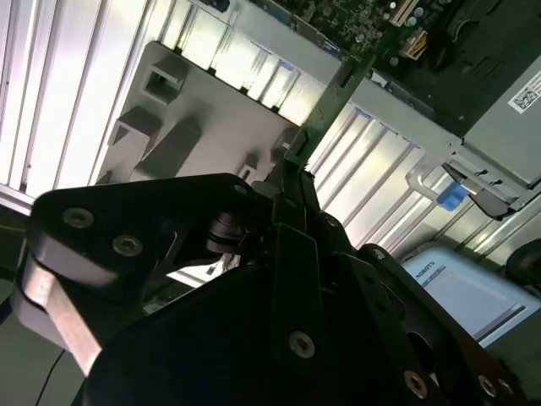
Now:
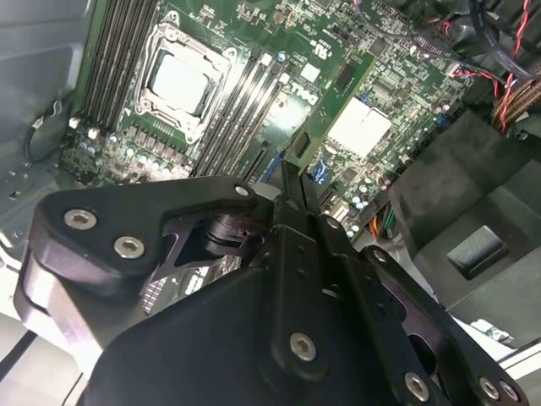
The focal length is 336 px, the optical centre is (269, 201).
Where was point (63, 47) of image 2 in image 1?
out of view
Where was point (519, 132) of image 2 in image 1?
out of view
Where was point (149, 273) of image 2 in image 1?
on the gripper
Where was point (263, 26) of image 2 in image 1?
out of view
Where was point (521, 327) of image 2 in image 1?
out of view
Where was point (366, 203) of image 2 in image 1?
out of view
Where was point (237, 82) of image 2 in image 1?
out of view
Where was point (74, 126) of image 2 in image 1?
out of view
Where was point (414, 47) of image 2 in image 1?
out of view
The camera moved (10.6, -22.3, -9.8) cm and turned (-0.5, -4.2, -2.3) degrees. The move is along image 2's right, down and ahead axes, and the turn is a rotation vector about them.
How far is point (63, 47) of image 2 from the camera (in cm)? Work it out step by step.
In image 1: out of view, so can't triangulate
Depth ≈ 28.0 cm
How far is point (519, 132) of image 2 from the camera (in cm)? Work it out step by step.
In image 1: out of view, so can't triangulate
Depth ≈ 22.1 cm
